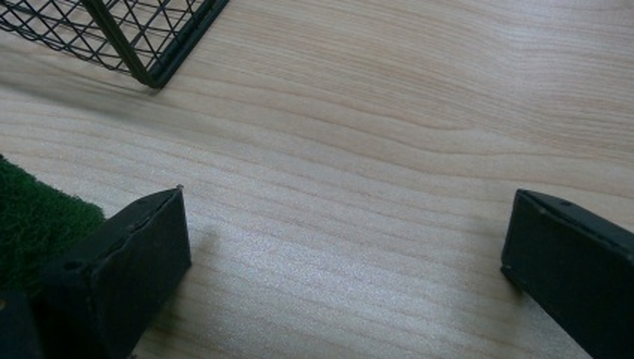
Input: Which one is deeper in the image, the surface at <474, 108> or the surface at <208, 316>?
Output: the surface at <474, 108>
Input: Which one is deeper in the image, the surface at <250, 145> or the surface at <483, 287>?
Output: the surface at <250, 145>
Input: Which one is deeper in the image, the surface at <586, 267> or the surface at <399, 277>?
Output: the surface at <399, 277>
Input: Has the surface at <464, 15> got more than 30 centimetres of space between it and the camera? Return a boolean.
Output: false
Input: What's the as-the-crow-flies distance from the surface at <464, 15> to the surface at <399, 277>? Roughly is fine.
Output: approx. 12 centimetres
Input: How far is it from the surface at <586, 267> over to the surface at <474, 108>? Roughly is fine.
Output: approx. 7 centimetres
